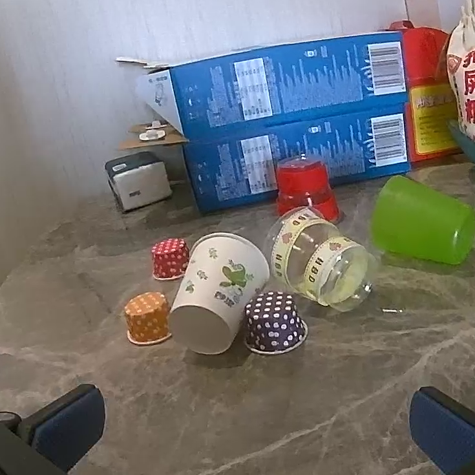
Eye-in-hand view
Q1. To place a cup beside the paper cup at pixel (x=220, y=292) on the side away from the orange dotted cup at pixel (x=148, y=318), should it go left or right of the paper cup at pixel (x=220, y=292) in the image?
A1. right

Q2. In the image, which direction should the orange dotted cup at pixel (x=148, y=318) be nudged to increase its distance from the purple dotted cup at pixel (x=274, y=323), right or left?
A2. left

